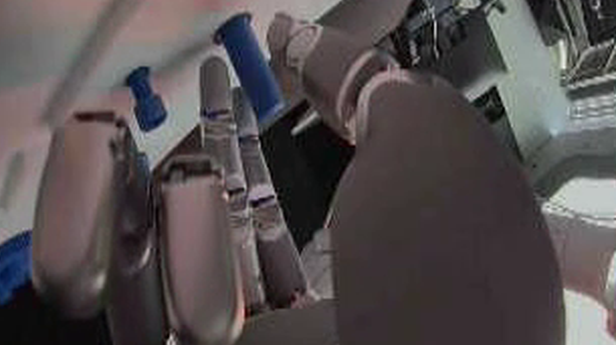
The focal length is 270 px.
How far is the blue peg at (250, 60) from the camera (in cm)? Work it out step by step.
True size: about 4.6 cm
Opposite edges: (228, 18), (278, 110)
Apparent size = sqrt((278 - 228)^2 + (110 - 18)^2) = 105 px
Depth = focal length * true size / apparent size = 270 * 4.6 / 105 = 11.8 cm
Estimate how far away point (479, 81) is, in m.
1.27
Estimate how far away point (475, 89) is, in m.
1.29
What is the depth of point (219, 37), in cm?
13.5
